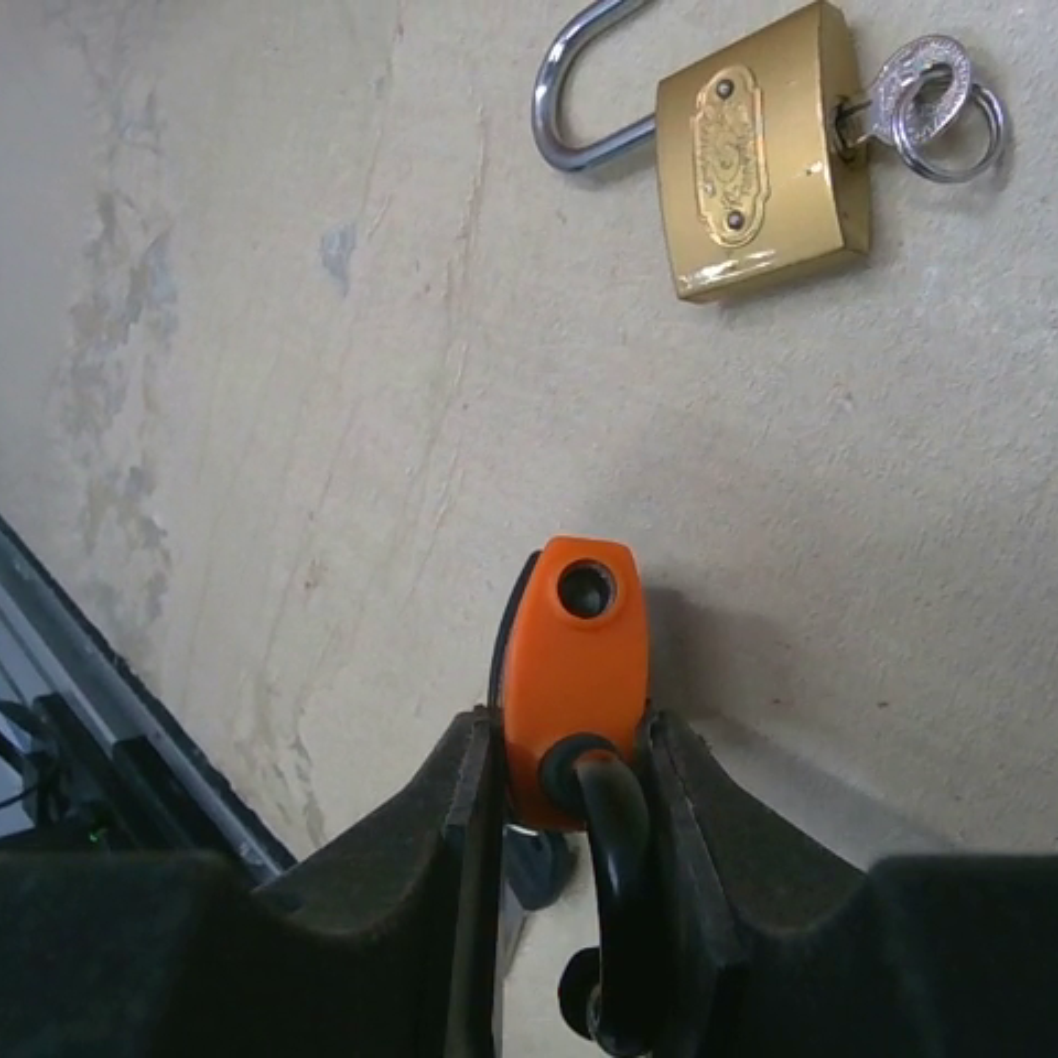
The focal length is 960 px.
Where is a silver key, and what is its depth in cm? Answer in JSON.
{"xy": [926, 100], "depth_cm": 13.1}
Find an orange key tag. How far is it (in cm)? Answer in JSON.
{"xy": [578, 640], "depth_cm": 14.2}
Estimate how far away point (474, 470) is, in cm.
21.3
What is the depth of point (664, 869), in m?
0.108
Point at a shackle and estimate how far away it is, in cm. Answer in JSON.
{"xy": [580, 91], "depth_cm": 18.2}
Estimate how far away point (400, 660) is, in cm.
24.1
